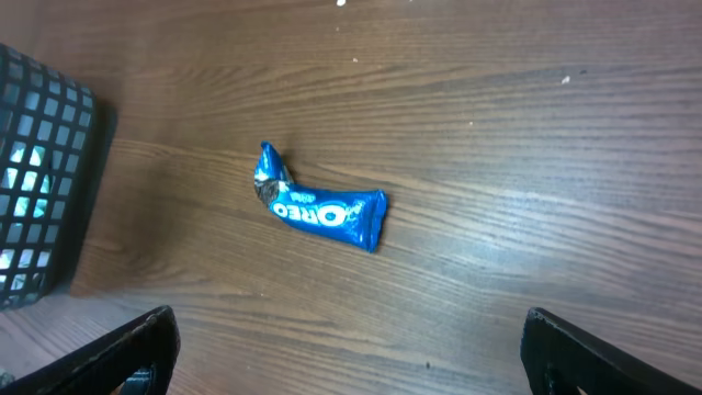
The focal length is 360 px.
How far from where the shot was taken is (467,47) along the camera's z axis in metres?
0.359

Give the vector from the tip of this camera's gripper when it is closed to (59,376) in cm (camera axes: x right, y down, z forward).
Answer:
(-4.8, -0.5, -3.6)

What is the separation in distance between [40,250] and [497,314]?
0.615m

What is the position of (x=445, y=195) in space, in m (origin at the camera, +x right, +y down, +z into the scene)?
(0.095, 0.000, 0.343)

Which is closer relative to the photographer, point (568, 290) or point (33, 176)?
point (568, 290)

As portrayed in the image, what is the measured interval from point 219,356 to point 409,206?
0.290m

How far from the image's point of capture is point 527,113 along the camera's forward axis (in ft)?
1.067

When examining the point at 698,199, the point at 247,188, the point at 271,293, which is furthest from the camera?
the point at 247,188

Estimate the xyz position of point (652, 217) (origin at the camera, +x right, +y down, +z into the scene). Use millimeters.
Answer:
(237, 17, 274)

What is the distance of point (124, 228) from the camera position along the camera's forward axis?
1.763ft

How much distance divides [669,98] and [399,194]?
0.233 m

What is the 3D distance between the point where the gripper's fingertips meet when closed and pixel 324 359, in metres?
0.306

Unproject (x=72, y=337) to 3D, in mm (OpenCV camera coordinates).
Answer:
(-428, 220, 548)

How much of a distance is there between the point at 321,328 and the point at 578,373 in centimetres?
32.8

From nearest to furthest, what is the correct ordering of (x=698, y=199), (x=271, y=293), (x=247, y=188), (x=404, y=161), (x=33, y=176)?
(x=698, y=199) → (x=404, y=161) → (x=271, y=293) → (x=247, y=188) → (x=33, y=176)

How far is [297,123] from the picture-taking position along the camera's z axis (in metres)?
0.433

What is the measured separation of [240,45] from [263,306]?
0.354m

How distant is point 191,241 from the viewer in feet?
1.557

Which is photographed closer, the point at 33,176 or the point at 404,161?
the point at 404,161

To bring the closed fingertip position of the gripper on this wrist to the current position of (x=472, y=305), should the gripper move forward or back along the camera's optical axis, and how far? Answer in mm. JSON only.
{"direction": "forward", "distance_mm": 223}

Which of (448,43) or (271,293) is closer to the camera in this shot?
(448,43)

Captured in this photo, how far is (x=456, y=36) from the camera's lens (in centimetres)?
36.5

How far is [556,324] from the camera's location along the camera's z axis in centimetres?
8.1

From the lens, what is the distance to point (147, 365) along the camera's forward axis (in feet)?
0.267

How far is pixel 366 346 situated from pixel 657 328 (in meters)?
0.235

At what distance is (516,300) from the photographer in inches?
11.95

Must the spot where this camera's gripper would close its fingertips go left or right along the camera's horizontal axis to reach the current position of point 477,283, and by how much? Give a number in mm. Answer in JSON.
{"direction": "right", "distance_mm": 117}
